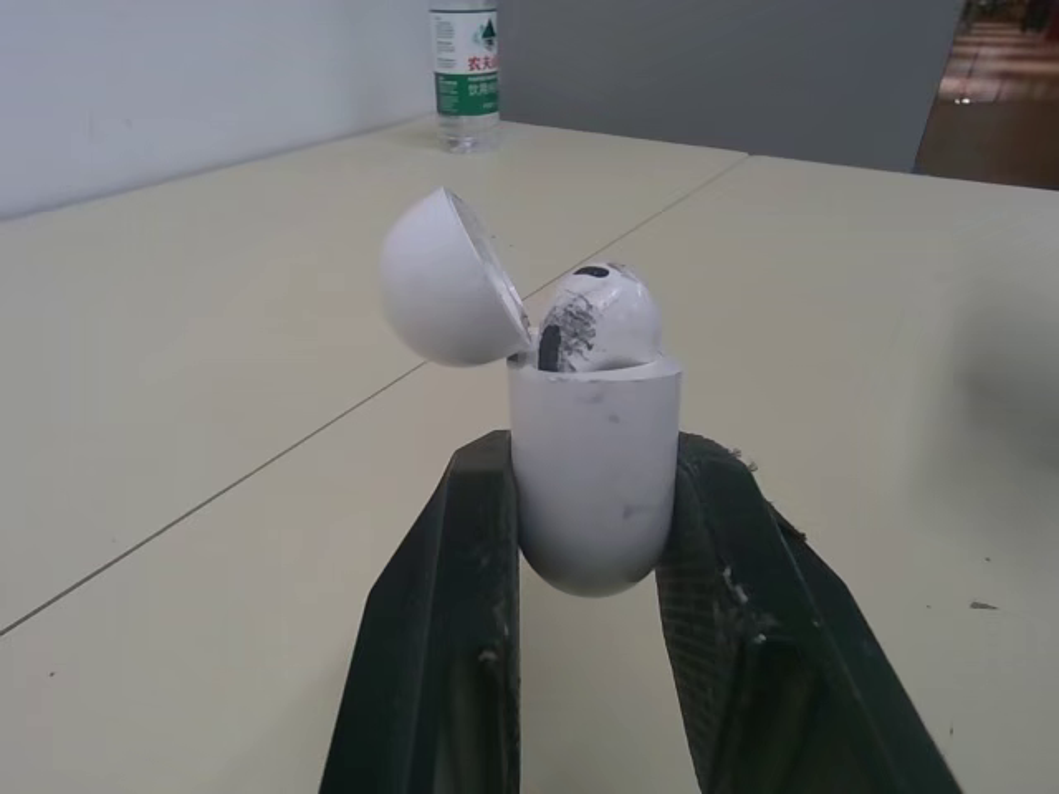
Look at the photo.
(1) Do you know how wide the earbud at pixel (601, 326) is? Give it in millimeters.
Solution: 13 mm.
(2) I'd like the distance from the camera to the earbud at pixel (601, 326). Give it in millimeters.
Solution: 72 mm.
